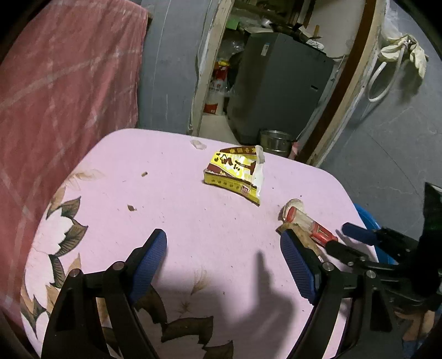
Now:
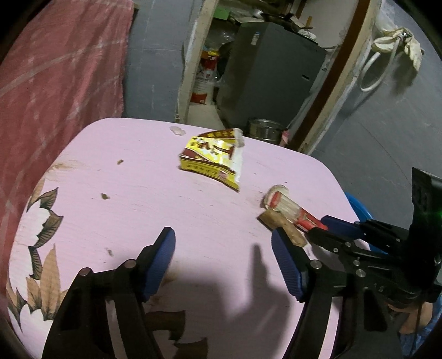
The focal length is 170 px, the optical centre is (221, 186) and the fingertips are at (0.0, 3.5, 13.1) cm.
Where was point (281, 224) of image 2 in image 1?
[298, 235]
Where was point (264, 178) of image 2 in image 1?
[281, 192]
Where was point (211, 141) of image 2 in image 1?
[233, 157]
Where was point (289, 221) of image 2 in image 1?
[305, 233]
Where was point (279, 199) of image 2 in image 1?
[295, 214]
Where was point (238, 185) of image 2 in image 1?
[259, 199]
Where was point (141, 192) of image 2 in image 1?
[167, 205]
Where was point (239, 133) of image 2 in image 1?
[259, 150]
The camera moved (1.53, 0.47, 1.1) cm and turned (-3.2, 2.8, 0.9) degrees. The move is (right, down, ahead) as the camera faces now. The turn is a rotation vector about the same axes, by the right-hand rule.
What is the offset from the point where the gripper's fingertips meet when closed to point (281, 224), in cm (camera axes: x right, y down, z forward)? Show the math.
In image 1: (298, 235)
Lens distortion: too large to triangulate
Depth ≈ 15.1 cm
Right of the camera ≈ 5.7 cm
Down from the camera ≈ 3.6 cm
From the fingertips = (right, down, depth) - fingertips = (5.7, 3.6, 15.1) - (0.0, 3.5, 13.1) = (5.7, 0.1, 2.0) cm
Would the fingertips close on that exact spot? no
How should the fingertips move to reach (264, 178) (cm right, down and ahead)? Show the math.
In image 1: (281, 192)
Lens distortion: small
Corrected for the turn = (281, 192) rotated by (3.2, -2.8, -0.9) degrees = (272, 182)
Disparity in x = 272 - 264 = 8 px, too small to triangulate
Depth ≈ 21.0 cm
Right of the camera = (x - centre x) * depth / focal length = (264 - 221) * 21.0 / 170 = 5.3 cm
Down from the camera = (y - centre y) * depth / focal length = (178 - 186) * 21.0 / 170 = -1.0 cm
From the fingertips = (right, down, depth) - fingertips = (5.3, -1.0, 21.0) - (0.0, 3.5, 13.1) = (5.3, -4.5, 7.9) cm
Would the fingertips close on that exact spot? no
